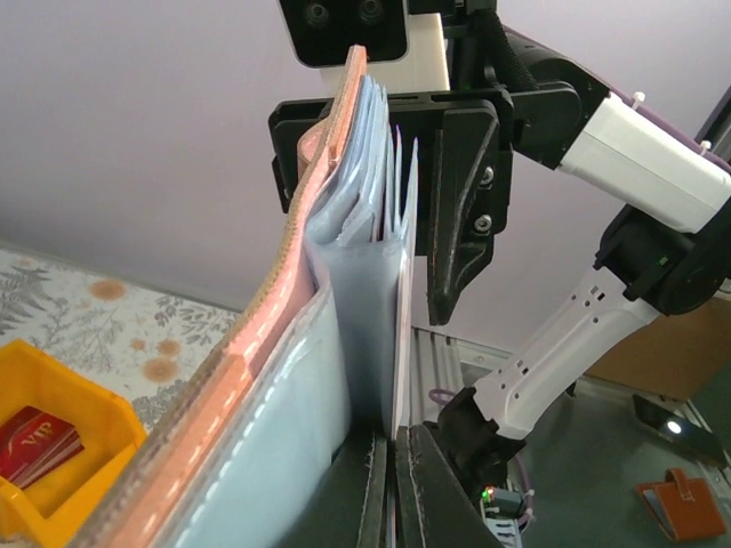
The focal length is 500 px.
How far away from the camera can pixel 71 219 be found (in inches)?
30.41

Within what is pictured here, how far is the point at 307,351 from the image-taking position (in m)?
0.072

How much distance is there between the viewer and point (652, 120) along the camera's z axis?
349 mm

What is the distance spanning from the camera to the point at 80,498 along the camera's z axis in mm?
440

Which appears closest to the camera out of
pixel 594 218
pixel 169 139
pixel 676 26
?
pixel 676 26

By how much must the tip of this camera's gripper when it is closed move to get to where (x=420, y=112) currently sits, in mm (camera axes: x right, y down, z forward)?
(15, -94, 87)

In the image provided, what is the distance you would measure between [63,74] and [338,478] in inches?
30.45

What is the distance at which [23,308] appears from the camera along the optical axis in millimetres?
650

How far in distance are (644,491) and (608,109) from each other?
24.44 inches

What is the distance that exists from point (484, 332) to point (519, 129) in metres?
0.648

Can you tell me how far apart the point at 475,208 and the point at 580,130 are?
5.82 inches

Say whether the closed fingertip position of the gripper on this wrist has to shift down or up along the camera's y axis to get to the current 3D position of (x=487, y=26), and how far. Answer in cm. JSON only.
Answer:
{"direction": "up", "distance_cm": 16.2}

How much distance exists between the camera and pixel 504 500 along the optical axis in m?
0.589

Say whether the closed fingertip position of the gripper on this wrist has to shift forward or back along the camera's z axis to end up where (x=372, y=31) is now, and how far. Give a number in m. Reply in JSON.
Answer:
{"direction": "forward", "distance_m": 0.083}

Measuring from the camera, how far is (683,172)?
35.2 cm

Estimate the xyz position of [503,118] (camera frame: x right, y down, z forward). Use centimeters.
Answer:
(5.5, -6.2, 19.5)

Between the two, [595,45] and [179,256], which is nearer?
[595,45]

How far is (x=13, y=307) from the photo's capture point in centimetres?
64.5

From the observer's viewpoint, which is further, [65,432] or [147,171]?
[147,171]

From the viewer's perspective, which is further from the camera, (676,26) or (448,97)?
(676,26)

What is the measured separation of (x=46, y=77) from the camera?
66.7 cm

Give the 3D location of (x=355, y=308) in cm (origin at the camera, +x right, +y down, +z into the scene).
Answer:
(-0.2, 0.6, 8.6)

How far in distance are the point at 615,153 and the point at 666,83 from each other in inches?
16.39

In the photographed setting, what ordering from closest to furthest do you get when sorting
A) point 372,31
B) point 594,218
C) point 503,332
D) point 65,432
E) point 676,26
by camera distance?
point 372,31, point 65,432, point 676,26, point 594,218, point 503,332

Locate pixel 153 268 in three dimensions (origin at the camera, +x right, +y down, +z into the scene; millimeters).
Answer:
(-343, -8, 811)

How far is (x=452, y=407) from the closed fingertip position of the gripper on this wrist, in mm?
481

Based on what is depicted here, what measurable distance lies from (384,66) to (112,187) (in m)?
0.669
